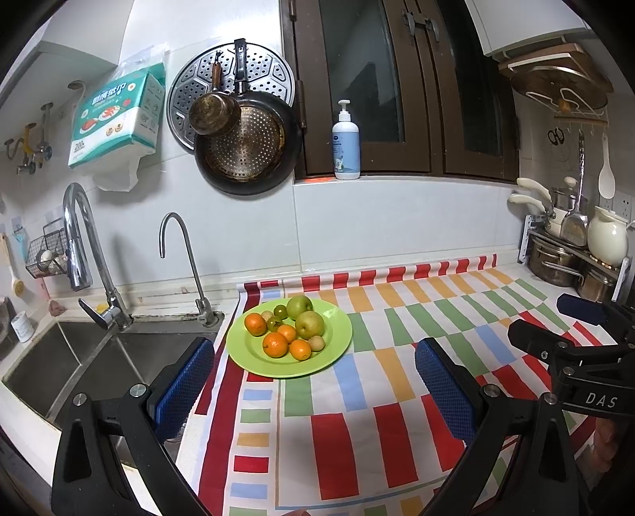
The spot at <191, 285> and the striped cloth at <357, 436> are fifty-one centimetres apart.
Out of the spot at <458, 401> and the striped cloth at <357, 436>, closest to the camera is the spot at <458, 401>.
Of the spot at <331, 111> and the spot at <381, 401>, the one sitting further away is the spot at <331, 111>.
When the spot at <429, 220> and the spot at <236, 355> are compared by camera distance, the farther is the spot at <429, 220>.
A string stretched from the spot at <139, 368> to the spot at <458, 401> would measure fifty-three centimetres.
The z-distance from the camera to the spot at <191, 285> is fifty-six centimetres.
